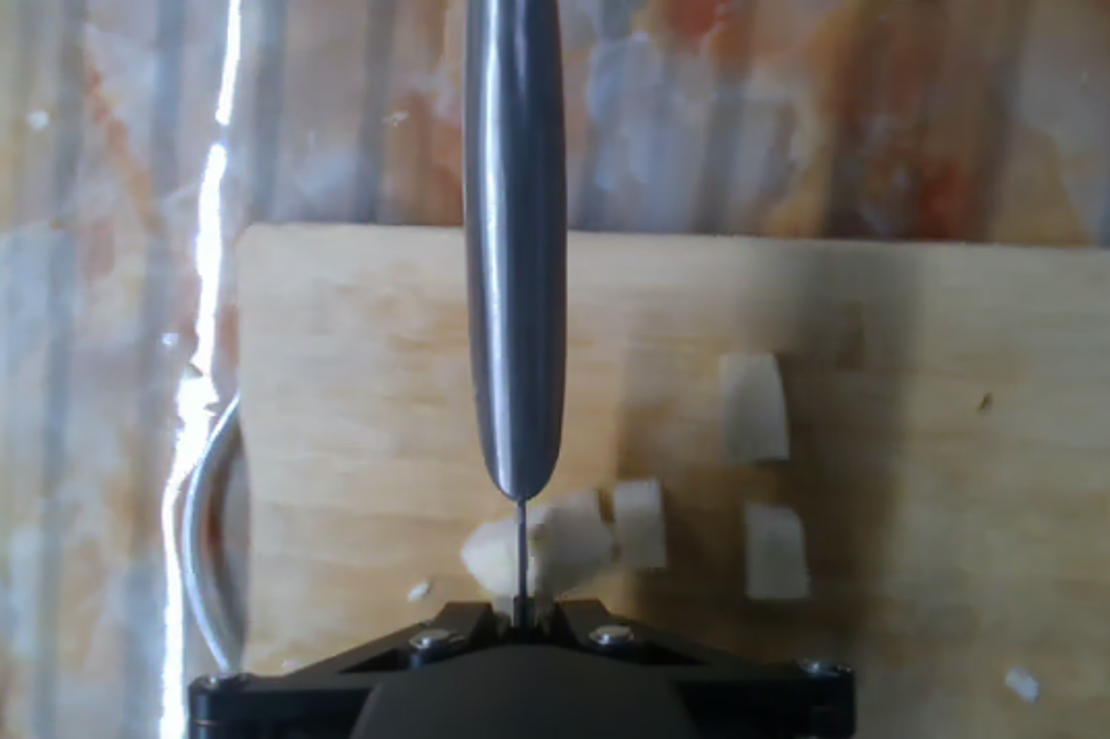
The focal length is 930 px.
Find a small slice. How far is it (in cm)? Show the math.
Position in the image: (638, 493)
Endpoints: (636, 480), (643, 567)
Span in the image = sqrt((643 - 636)^2 + (567 - 480)^2) = 87 px
Actual span ≈ 2.7 cm
Distance = focal length * actual span / span in the image = 930 * 2.7 / 87 = 28.9 cm
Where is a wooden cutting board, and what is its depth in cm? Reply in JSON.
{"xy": [986, 479], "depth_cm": 27.9}
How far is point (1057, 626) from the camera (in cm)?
27.9
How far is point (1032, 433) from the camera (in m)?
0.275
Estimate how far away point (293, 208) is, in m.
0.335
